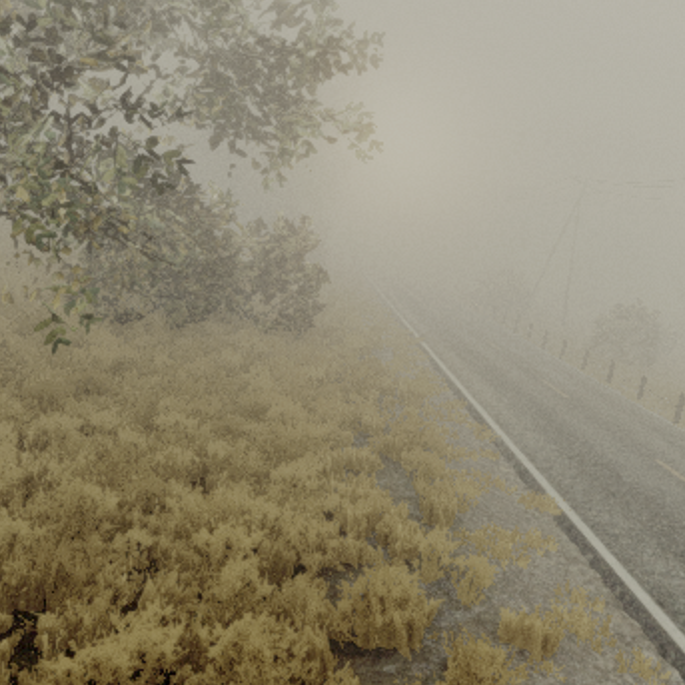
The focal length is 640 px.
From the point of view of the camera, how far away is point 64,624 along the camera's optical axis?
5.76 metres

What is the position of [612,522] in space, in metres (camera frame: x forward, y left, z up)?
(9.71, -4.22, -2.77)

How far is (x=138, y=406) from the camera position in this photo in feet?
34.7

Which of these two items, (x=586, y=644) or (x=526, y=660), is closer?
(x=526, y=660)

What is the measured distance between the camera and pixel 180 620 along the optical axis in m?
6.13

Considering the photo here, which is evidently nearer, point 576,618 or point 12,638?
point 12,638

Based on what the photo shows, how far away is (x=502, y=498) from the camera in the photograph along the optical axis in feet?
34.0

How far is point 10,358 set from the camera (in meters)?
11.1

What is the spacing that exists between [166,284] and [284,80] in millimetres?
6617

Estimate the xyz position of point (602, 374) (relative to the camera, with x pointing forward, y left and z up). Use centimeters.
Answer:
(2719, -1160, -140)

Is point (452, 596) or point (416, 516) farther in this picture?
point (416, 516)

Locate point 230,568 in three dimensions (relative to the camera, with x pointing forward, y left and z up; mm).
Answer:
(6428, 970, -2064)

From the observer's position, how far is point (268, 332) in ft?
61.8

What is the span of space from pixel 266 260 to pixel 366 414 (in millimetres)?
7621

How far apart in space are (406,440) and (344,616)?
5.06 m

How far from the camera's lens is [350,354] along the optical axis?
54.0 ft

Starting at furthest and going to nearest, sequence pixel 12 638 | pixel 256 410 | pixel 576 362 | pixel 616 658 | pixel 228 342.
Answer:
pixel 576 362, pixel 228 342, pixel 256 410, pixel 616 658, pixel 12 638

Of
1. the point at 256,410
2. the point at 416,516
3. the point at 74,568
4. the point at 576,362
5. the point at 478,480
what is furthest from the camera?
the point at 576,362

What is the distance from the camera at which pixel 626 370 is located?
2772cm

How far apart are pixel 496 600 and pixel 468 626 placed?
730 mm

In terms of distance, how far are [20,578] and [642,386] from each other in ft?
70.4

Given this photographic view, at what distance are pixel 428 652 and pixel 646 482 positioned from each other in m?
7.63
